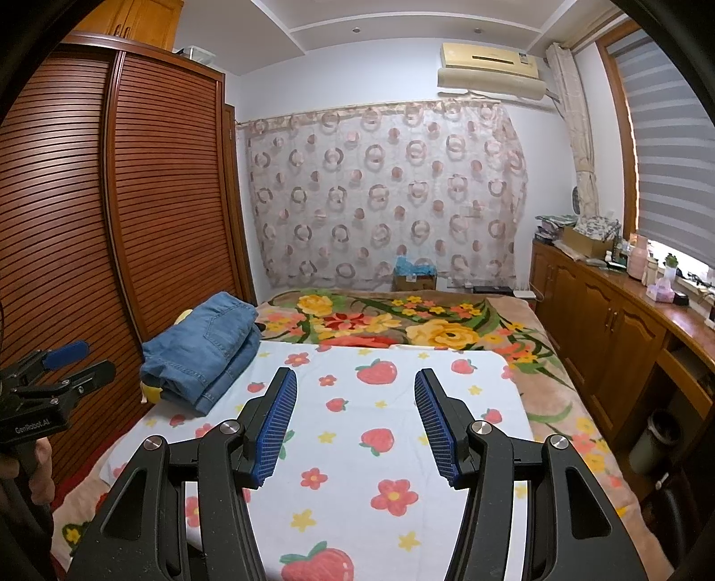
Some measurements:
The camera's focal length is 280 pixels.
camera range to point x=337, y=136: 71.2 in
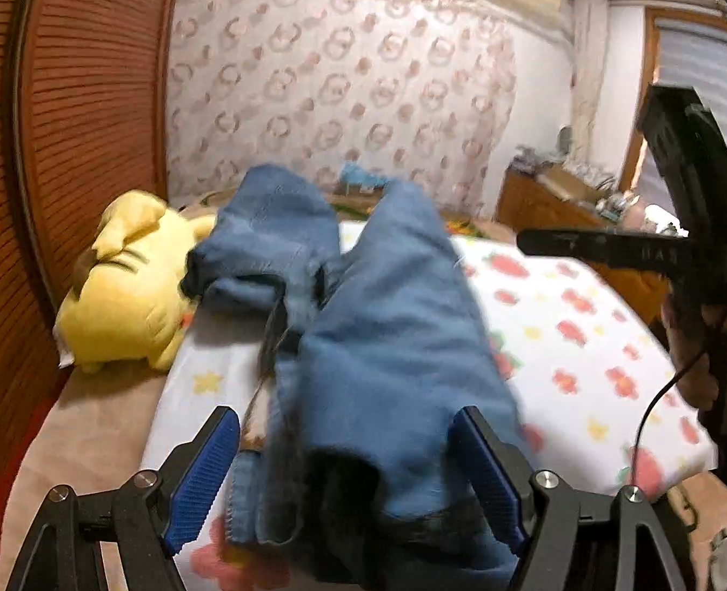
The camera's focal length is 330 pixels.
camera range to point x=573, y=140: 65.8 in
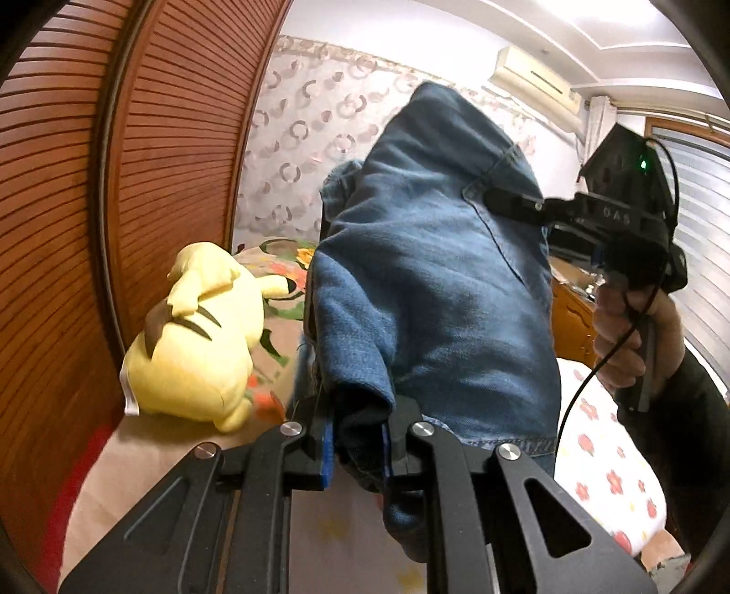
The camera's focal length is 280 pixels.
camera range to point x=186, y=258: 18.1 in
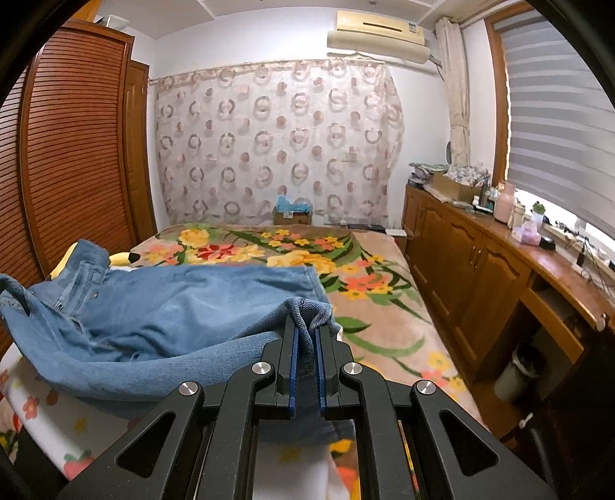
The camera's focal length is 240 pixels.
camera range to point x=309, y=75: 58.8 in
